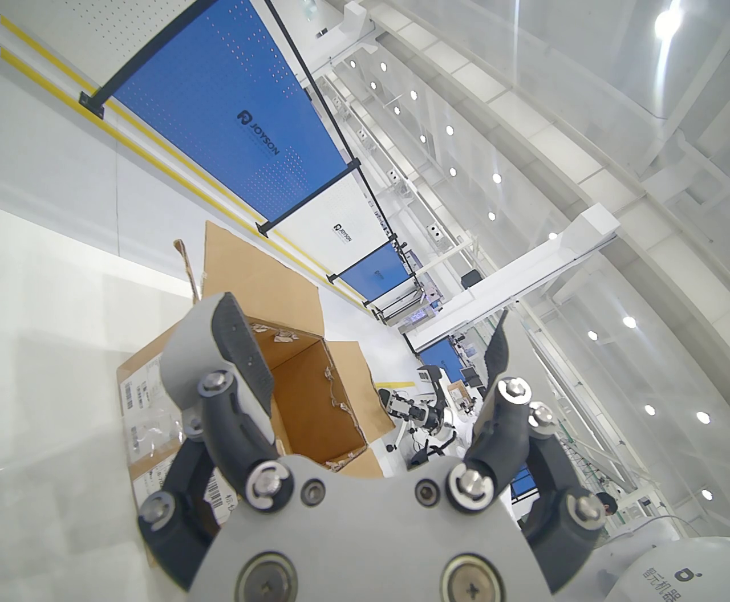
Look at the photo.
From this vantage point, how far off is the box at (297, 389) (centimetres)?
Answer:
approximately 51.7cm
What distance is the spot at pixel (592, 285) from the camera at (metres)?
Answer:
approximately 5.236m
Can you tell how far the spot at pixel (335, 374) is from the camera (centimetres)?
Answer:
approximately 50.1cm
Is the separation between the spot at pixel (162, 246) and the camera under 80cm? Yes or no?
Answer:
no
